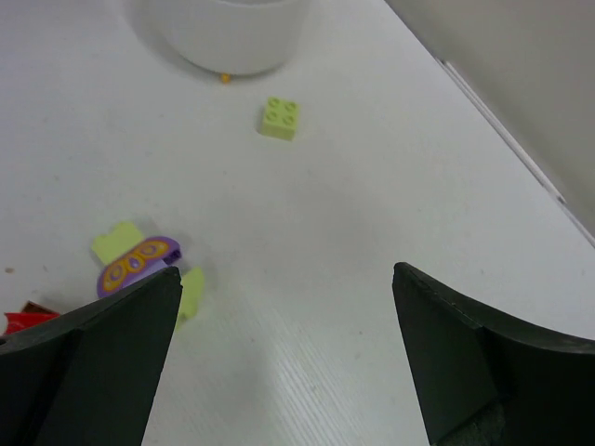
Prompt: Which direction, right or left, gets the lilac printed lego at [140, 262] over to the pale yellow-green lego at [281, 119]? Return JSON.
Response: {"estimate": "right"}

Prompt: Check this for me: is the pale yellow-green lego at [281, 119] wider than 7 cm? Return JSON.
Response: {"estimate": false}

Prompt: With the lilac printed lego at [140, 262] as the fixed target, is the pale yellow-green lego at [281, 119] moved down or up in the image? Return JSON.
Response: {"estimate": "down"}

